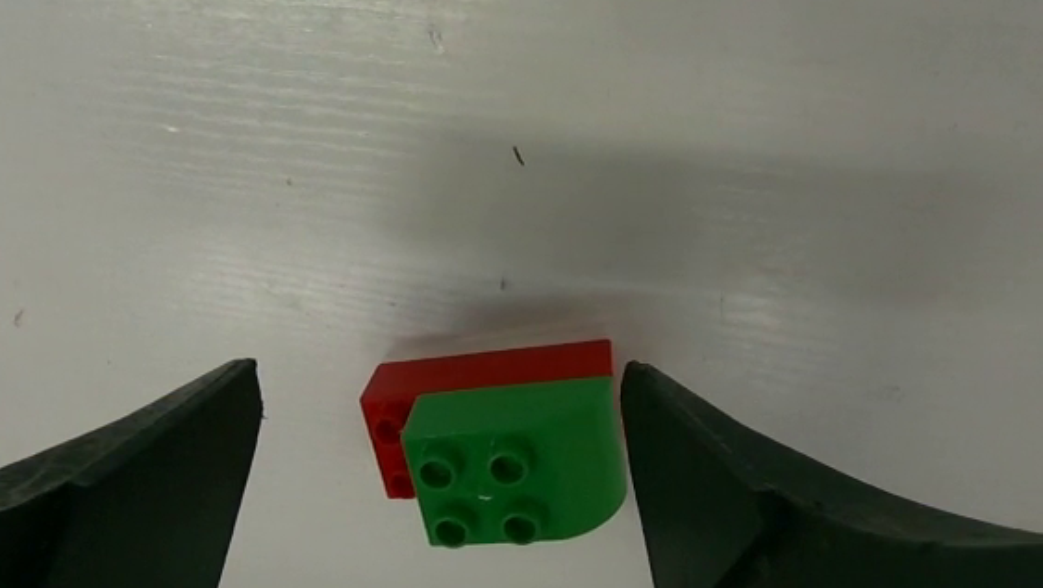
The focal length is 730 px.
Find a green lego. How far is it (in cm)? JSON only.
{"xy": [517, 462], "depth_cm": 15.8}
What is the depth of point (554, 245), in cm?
18.0
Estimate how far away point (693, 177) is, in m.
0.168
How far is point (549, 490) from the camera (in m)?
0.161
